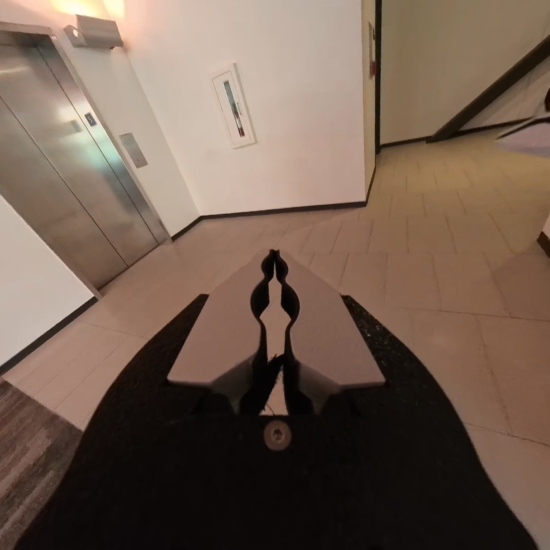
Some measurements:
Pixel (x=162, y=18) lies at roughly 227.8 centimeters from the camera.
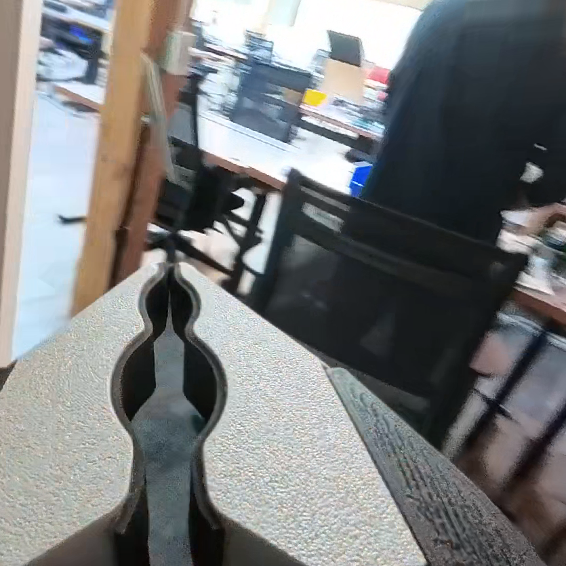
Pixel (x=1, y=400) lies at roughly 8.1 centimeters from the camera.
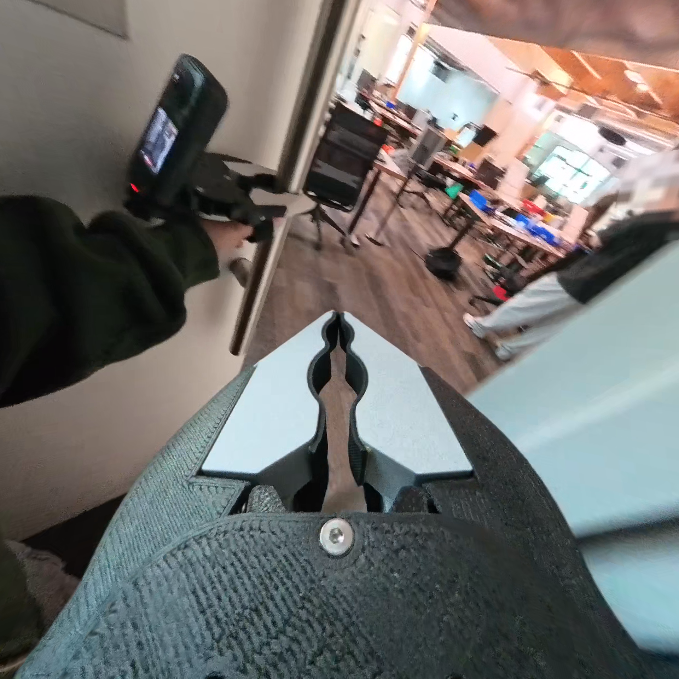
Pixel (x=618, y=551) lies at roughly 11.0 centimeters from the camera.
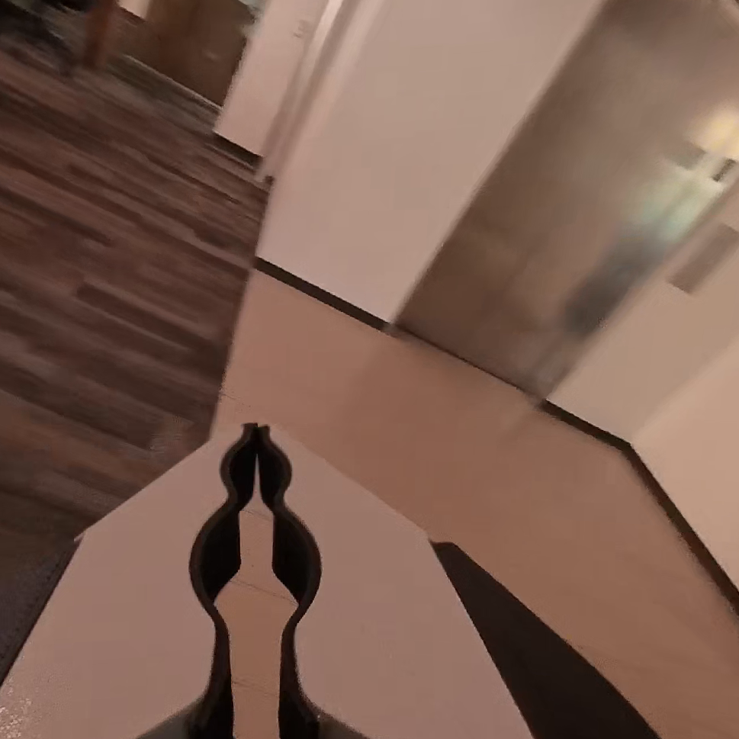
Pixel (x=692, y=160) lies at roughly 399.3 centimeters from the camera.
